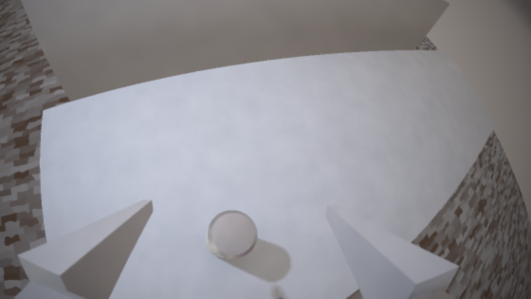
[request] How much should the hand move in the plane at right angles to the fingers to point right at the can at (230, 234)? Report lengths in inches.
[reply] 0.4 inches left and 2.9 inches down, roughly.
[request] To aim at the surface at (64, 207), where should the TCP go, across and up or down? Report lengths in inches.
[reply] 11.9 inches left and 4.3 inches down in the end effector's frame.
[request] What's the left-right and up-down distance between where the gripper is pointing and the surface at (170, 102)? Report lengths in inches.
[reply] The offset is 5.6 inches left and 2.0 inches up.
